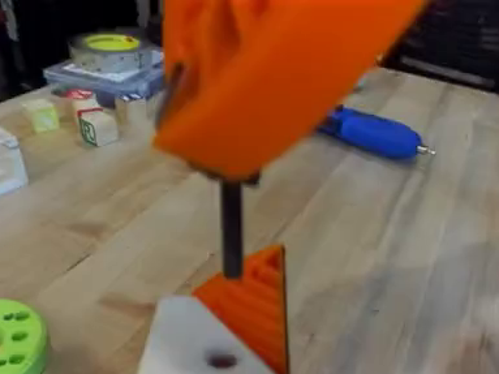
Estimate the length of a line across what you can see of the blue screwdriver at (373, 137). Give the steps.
Physical size: about 4.6 cm
Endpoints: (369, 152), (381, 117)
Size in the image = sqrt((381 - 369)^2 + (152 - 117)^2) = 37 px
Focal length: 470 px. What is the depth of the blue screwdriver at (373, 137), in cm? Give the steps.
Depth = focal length * physical size / size in the image = 470 * 4.6 / 37 = 58.4 cm
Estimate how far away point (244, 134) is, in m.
0.077
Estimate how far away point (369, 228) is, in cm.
49.4
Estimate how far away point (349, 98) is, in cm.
78.3
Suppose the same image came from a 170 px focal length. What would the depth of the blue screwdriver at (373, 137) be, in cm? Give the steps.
Depth = focal length * physical size / size in the image = 170 * 4.6 / 37 = 21.1 cm
